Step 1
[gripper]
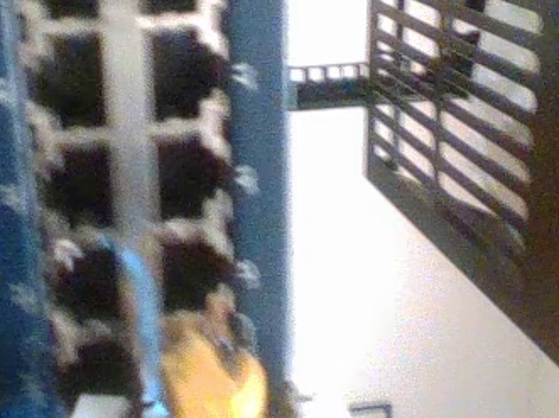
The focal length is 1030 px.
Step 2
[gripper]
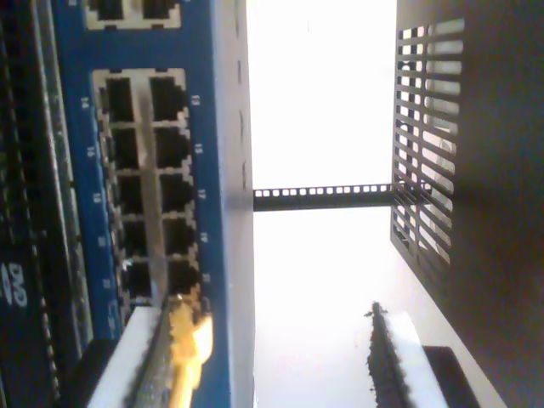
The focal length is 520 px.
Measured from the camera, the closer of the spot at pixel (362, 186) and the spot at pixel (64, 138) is the spot at pixel (64, 138).
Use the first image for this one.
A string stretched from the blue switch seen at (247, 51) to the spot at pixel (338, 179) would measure 105.0 in.
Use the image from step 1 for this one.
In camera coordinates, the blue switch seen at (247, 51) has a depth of 5.2 in.
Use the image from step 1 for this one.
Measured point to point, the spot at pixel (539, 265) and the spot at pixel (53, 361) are 11.3 in apart.
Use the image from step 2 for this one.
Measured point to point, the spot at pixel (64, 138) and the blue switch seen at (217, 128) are 1.7 in apart.
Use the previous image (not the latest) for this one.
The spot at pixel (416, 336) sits 120.6 in from the camera.
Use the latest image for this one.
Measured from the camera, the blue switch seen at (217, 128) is 6.0 in away.
